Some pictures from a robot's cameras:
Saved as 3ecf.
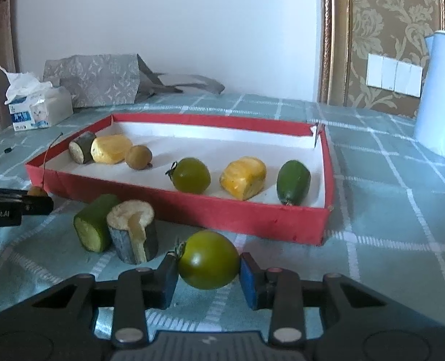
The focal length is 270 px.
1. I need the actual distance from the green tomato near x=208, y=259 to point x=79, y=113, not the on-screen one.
23.3 inches.
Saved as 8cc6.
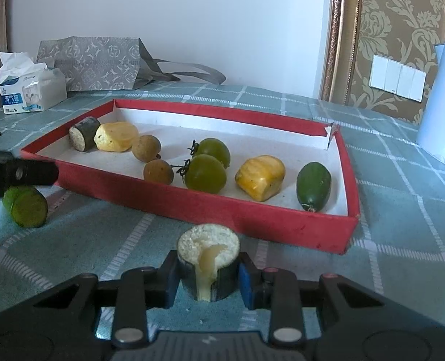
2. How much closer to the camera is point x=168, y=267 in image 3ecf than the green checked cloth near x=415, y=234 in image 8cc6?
4.2 inches.
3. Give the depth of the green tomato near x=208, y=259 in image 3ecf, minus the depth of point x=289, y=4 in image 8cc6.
-20.5 inches.
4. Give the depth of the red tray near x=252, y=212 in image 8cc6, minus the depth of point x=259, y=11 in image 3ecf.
-19.8 inches.
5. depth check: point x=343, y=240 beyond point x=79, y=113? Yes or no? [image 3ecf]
No.
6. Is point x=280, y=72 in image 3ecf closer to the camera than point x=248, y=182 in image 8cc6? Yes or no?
No.
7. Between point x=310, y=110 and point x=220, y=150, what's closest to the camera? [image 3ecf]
Point x=220, y=150.
